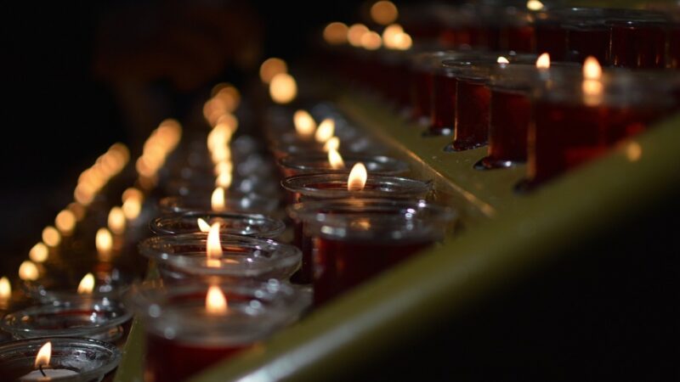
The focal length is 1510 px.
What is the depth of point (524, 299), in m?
0.52
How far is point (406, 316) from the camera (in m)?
0.52
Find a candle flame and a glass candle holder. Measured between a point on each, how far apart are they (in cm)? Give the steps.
Candle flame: at (213, 246), depth ≈ 64.7 cm
Glass candle holder: at (228, 264), depth ≈ 62.6 cm
Gap in the image plane ≈ 1.0 cm
Depth gap = 64.7 − 62.6 = 2.1 cm
Straight-line distance = √(gap in the image plane² + depth gap²) = √(1.0² + 2.1²) = 2.3 cm
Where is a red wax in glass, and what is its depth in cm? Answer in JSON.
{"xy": [578, 135], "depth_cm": 57.5}
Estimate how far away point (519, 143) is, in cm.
65.7
